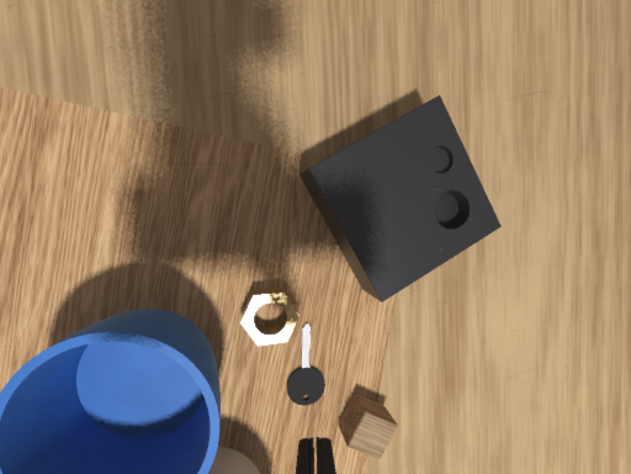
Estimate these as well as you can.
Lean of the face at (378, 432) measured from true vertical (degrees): 90°
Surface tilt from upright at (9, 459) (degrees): 1°
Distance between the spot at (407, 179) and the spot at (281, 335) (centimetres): 12 centimeters
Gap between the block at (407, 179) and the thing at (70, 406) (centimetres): 10 centimeters
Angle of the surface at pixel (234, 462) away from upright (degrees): 8°
